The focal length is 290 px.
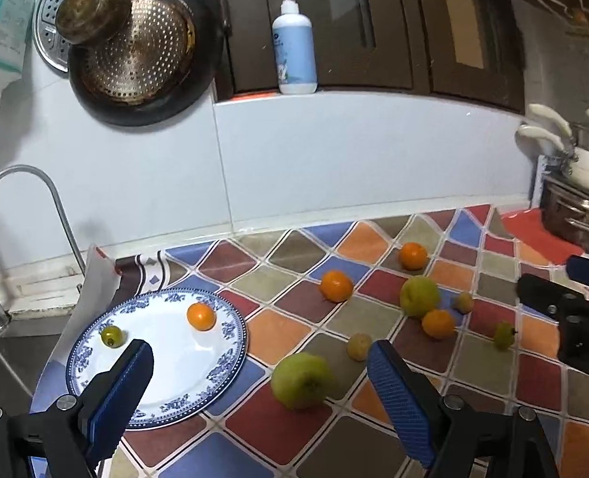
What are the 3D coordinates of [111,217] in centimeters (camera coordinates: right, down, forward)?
(-29.4, -4.1, 40.6)

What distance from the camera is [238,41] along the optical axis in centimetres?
39.8

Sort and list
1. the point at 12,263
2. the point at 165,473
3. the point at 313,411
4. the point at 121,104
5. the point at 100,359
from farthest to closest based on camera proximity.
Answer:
the point at 12,263 > the point at 121,104 > the point at 100,359 > the point at 313,411 > the point at 165,473

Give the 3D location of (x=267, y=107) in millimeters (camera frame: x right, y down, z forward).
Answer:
(-35, -193, 395)

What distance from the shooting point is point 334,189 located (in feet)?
1.54

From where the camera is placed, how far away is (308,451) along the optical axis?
184mm

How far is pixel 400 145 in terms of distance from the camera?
46.1 centimetres

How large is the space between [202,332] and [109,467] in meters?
0.19

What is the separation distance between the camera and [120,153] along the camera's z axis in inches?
14.59

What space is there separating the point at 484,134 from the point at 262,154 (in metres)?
0.46

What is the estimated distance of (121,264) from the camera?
0.41 meters

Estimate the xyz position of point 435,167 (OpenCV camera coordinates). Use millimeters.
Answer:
(266, -137, 491)

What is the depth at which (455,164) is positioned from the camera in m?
0.50

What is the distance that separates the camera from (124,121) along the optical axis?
0.34m

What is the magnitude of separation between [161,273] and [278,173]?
0.801 ft

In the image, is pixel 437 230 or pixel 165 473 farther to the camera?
pixel 437 230

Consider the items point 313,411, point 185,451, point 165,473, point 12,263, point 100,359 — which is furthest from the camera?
point 12,263

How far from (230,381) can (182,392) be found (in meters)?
0.05

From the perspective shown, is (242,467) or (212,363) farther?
(212,363)

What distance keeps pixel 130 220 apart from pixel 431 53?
65.5 cm

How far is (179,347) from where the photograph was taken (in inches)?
11.46

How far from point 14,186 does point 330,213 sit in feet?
1.88

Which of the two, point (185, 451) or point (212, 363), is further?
point (212, 363)
